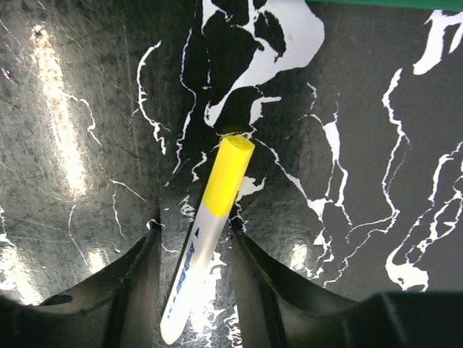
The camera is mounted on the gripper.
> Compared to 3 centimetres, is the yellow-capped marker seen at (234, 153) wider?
no
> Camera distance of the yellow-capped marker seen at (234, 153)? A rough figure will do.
12 centimetres
